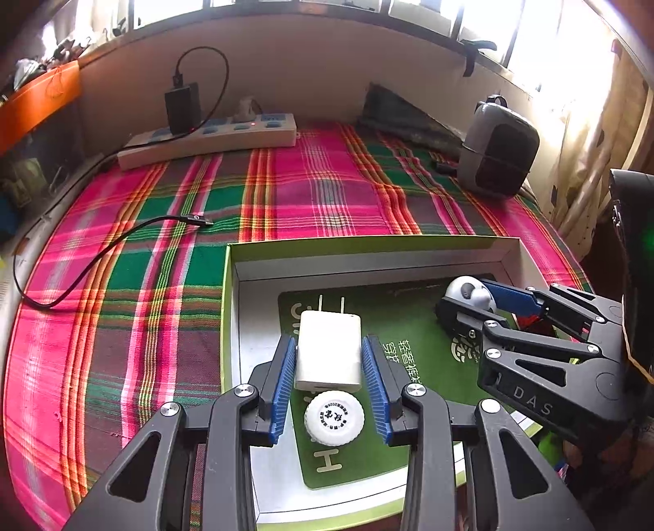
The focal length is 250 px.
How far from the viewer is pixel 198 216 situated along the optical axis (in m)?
0.184

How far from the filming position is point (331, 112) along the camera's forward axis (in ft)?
1.170

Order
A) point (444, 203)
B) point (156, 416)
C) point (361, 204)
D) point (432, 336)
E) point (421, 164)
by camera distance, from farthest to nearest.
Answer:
1. point (421, 164)
2. point (444, 203)
3. point (361, 204)
4. point (432, 336)
5. point (156, 416)

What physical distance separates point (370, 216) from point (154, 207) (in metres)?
0.209

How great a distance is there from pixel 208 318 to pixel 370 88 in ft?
1.327

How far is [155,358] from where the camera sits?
0.121 meters

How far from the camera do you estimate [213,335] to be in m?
0.137

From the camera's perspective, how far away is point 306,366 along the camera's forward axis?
0.110 metres

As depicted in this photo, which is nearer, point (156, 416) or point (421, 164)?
point (156, 416)

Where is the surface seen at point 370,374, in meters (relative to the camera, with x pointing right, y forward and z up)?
(0.018, 0.097, -0.040)

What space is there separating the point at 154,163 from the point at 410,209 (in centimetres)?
32.2

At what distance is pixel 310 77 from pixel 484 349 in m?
0.413

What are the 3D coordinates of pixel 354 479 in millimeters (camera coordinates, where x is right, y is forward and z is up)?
(14, 97, -103)

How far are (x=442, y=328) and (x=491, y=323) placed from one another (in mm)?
47

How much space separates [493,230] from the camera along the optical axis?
0.246m

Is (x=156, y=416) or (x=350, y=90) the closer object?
(x=156, y=416)

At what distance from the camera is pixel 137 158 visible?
23.6 centimetres

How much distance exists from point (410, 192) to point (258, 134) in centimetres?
19.6

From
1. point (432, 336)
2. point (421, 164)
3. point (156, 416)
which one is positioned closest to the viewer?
point (156, 416)

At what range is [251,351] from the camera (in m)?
0.135

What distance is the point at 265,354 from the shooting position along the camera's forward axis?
0.441ft

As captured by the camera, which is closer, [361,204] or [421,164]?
[361,204]

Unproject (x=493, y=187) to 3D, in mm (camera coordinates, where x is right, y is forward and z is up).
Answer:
(227, 274, 123)
